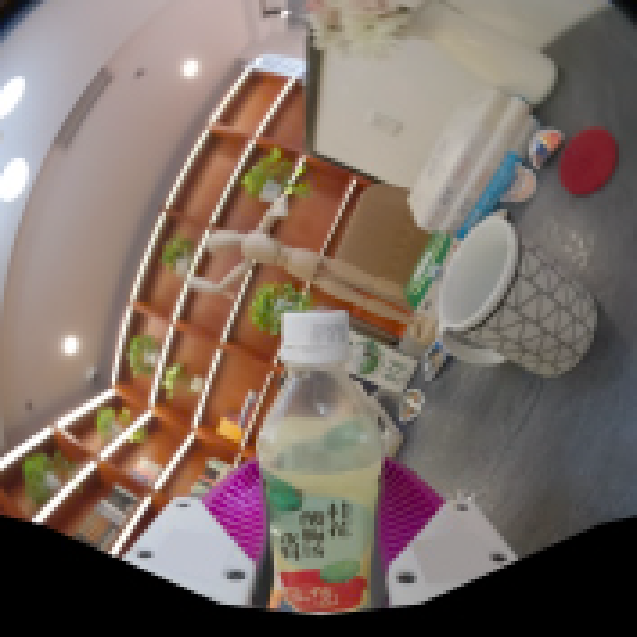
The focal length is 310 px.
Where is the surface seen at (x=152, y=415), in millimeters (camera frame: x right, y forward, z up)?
(-1417, 2325, -815)

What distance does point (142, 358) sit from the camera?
2.249 m

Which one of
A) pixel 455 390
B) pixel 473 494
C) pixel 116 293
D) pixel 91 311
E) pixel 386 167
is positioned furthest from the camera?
pixel 116 293

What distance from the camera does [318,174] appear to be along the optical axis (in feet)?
7.410

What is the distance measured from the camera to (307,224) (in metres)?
2.301

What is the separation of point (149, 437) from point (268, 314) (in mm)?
1477

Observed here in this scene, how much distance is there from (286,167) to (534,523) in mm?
2362

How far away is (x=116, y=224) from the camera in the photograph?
6.104ft

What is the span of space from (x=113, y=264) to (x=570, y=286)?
8.435 ft

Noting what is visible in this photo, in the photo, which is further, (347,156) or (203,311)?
(203,311)

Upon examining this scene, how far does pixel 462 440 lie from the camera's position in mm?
251

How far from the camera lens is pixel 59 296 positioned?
1.535 m

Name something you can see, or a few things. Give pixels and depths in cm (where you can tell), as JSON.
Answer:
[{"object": "green-and-pink label", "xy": [318, 538], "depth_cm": 9.9}, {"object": "wire holder", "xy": [516, 282]}]

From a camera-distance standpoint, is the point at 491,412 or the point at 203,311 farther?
the point at 203,311

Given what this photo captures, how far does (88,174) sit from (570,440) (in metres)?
2.203

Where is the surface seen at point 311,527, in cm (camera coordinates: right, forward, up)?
(-0.3, 9.9, -7.8)

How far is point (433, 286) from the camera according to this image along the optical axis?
288mm

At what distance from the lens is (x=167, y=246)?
2145 mm
